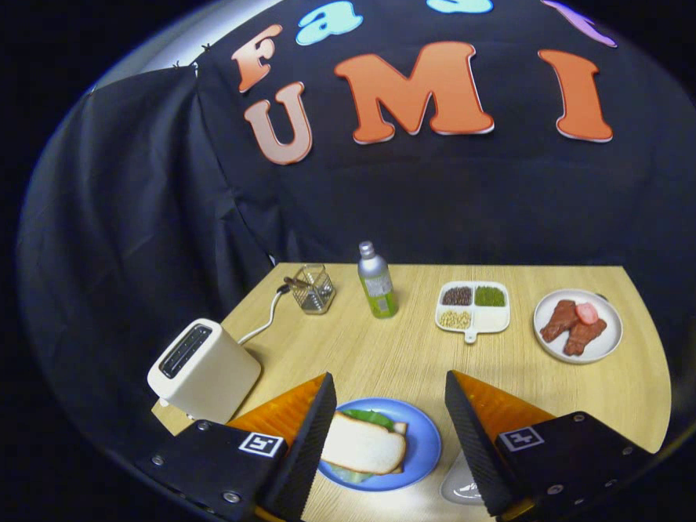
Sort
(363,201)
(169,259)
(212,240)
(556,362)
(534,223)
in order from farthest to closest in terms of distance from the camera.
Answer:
(212,240)
(169,259)
(363,201)
(534,223)
(556,362)

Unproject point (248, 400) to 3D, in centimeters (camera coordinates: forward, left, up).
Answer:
(44.1, 22.5, -32.8)

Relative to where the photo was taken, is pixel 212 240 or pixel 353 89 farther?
pixel 212 240

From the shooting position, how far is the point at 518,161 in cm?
45.1

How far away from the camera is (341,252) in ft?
3.17

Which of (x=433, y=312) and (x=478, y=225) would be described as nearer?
(x=433, y=312)

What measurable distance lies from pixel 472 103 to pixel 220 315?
1.29 metres

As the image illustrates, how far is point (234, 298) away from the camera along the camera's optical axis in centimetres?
111.1

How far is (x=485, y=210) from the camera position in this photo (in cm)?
57.2

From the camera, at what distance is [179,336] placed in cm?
42.7

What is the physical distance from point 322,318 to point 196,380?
0.36m

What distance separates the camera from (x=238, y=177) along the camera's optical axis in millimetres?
1012

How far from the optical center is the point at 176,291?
2.955 ft

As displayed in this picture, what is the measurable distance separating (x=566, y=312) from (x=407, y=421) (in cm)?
37.8

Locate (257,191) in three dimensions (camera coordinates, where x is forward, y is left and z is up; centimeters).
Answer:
(100.6, 38.9, 33.3)

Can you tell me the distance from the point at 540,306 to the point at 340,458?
1.608 ft

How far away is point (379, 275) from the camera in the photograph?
1.650ft

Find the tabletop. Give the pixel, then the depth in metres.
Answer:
(389,357), 0.463 metres
